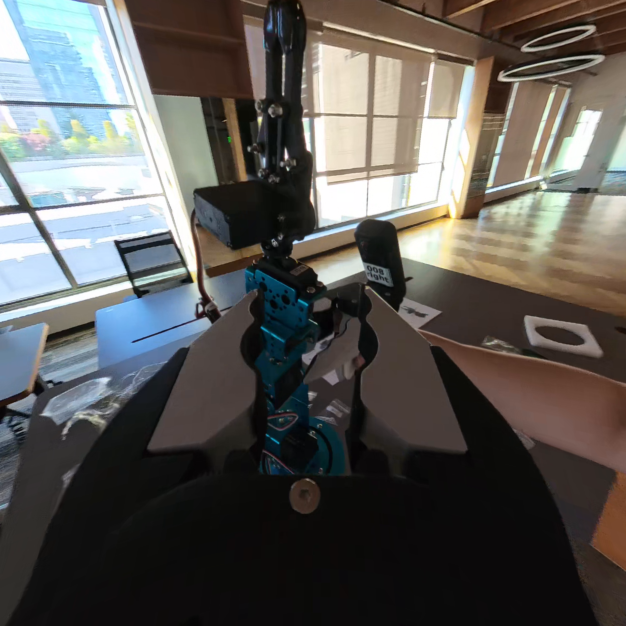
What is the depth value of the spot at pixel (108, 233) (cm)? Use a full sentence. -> The spot at pixel (108, 233) has a depth from the camera of 287.0 cm.
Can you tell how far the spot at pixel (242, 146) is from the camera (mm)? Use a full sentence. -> The estimated depth of the spot at pixel (242, 146) from the camera is 2739 mm.
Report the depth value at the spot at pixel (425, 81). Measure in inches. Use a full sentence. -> The depth of the spot at pixel (425, 81) is 176.8 in.
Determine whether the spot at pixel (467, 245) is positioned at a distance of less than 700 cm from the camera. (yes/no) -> yes
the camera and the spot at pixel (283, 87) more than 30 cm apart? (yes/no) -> no
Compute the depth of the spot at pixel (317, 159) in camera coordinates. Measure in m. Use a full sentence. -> The z-distance from the camera to the spot at pixel (317, 159) is 4.009 m.
